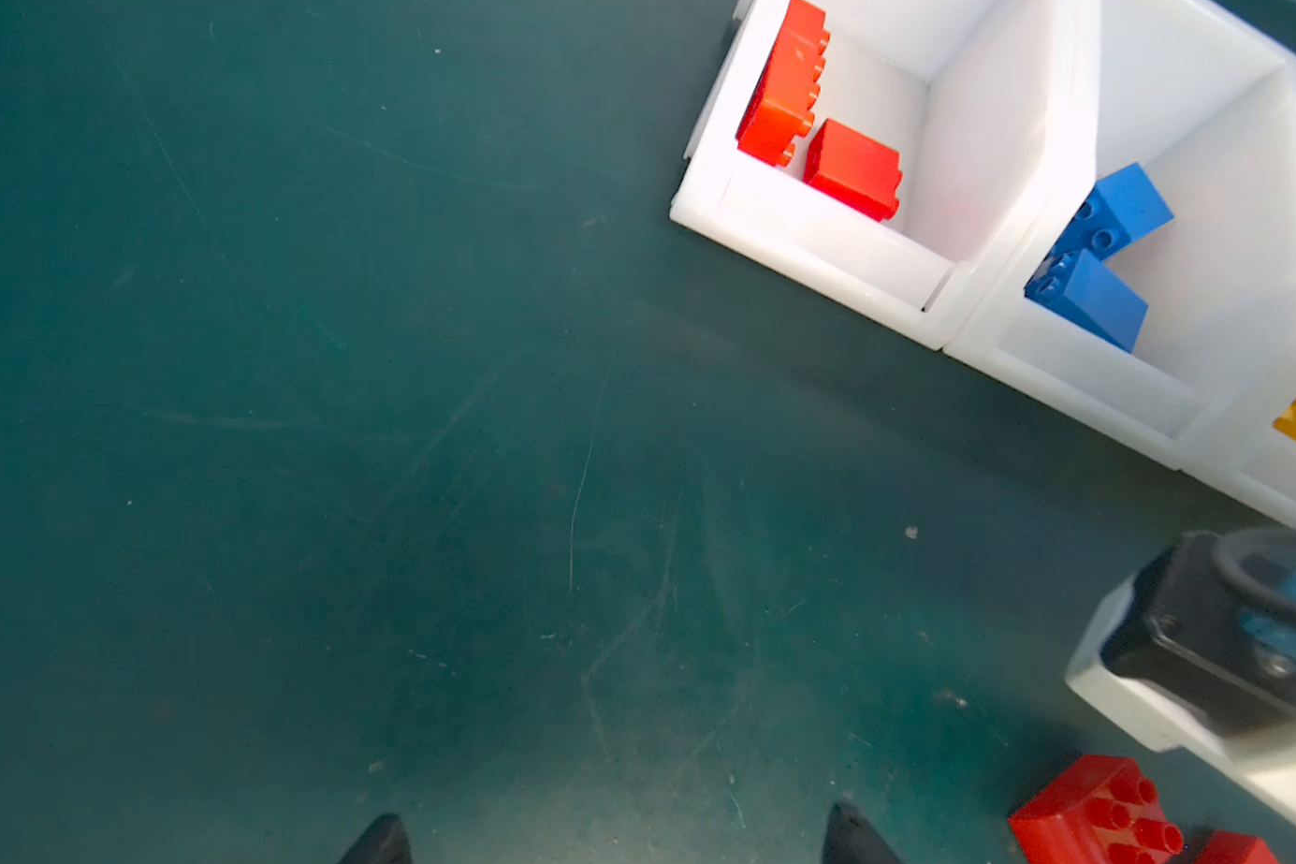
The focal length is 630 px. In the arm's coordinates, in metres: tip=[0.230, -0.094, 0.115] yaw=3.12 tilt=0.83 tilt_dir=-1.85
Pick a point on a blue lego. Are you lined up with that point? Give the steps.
Blue lego: at (1071, 286)
Spot straight below the gripper: (527, 729)
Offset right in the image ~ 0.217 m
Offset up in the image ~ 0.158 m
Image right, in the arm's axes = (cos(yaw), sin(yaw)) = (cos(3.12), sin(3.12)) = (-1.000, 0.022)
Image up, in the arm's axes = (-sin(yaw), cos(yaw)) = (-0.022, -1.000)
Move = offset right * image right + offset up * image up = 0.217 * (-1.000, 0.022) + 0.158 * (-0.022, -1.000) = (-0.220, -0.153) m
Target = tip + move = (0.230, -0.094) + (-0.220, -0.153) = (0.010, -0.247) m
Distance to move = sqrt((-0.220)**2 + (-0.153)**2) = 0.268 m
Lined up (within 0.02 m)? 0.268 >= 0.02, so no
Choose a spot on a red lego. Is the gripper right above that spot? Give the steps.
Red lego: at (1097, 836)
Spot straight below the gripper: (527, 729)
Offset right in the image ~ 0.191 m
Offset up in the image ~ -0.034 m
Image right, in the arm's axes = (cos(yaw), sin(yaw)) = (cos(3.12), sin(3.12)) = (-1.000, 0.022)
Image up, in the arm's axes = (-sin(yaw), cos(yaw)) = (-0.022, -1.000)
Move = offset right * image right + offset up * image up = 0.191 * (-1.000, 0.022) + (-0.034) * (-0.022, -1.000) = (-0.190, 0.038) m
Target = tip + move = (0.230, -0.094) + (-0.190, 0.038) = (0.040, -0.056) m
Distance to move = sqrt((-0.190)**2 + 0.038**2) = 0.194 m
Lined up (within 0.02 m)? 0.194 >= 0.02, so no
